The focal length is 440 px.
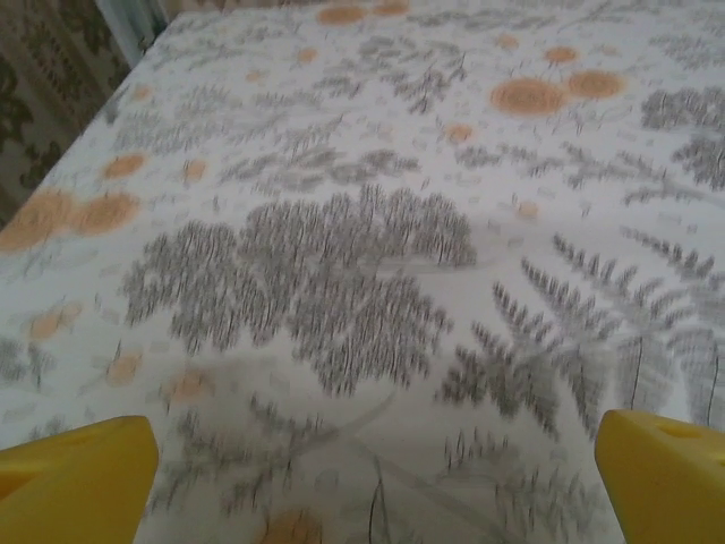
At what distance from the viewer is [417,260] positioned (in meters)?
0.19

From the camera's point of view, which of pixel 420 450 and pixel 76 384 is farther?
pixel 76 384

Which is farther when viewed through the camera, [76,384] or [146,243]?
[146,243]

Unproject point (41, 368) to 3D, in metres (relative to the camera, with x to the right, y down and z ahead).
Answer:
(-0.129, 0.038, 0.173)

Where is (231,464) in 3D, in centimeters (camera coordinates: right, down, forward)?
(-4.4, 6.3, 14.4)

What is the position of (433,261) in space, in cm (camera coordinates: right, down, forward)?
(2.8, -0.5, 18.7)

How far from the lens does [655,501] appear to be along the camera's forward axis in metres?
0.08

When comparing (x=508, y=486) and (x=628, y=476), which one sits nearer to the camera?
(x=628, y=476)

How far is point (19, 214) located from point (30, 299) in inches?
2.65

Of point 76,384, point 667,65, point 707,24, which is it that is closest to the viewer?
point 76,384

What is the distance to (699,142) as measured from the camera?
218mm

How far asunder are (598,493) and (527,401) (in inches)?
1.26

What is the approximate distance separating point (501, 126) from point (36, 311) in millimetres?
245

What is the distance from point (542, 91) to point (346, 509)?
0.24 m

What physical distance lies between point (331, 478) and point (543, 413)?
0.235 feet

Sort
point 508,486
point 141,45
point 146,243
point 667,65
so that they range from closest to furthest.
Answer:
1. point 508,486
2. point 146,243
3. point 667,65
4. point 141,45

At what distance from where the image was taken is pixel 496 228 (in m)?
0.20

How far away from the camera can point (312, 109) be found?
0.885 feet

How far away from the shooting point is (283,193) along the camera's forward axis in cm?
22.4

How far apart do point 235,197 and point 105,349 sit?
9.3 cm

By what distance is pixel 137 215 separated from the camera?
0.23m

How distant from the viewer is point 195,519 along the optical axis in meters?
0.13

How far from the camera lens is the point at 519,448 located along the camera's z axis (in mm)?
138
